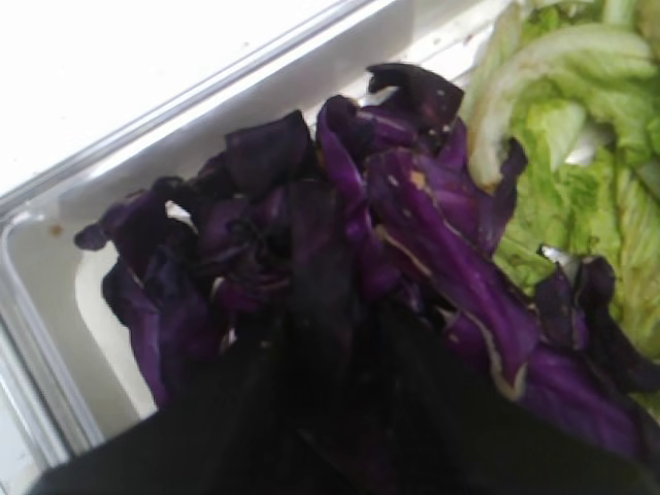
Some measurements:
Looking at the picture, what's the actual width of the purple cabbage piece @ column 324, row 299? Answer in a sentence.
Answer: To grasp the purple cabbage piece @ column 324, row 299, the gripper must open about 1.3 cm.
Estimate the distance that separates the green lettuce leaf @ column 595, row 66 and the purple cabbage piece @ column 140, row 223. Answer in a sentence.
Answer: The estimated distance from the purple cabbage piece @ column 140, row 223 to the green lettuce leaf @ column 595, row 66 is 11.0 cm.
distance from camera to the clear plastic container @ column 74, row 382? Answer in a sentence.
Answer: From where the picture was taken, the clear plastic container @ column 74, row 382 is about 14.8 cm away.
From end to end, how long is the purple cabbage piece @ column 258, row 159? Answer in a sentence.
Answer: The estimated length of the purple cabbage piece @ column 258, row 159 is 3.0 cm.
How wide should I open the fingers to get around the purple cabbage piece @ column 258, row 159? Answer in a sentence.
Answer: The estimated width of the purple cabbage piece @ column 258, row 159 is 1.6 cm.
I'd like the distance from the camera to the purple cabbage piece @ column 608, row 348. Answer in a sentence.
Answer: The depth at the purple cabbage piece @ column 608, row 348 is 12.4 cm.
